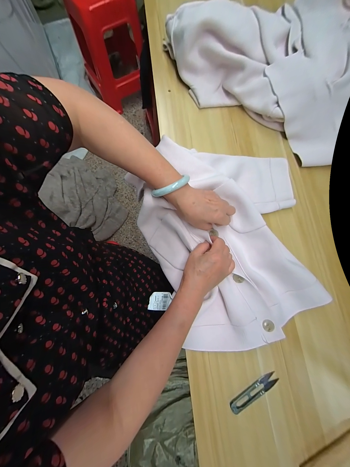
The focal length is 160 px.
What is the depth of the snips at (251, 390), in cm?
30.3
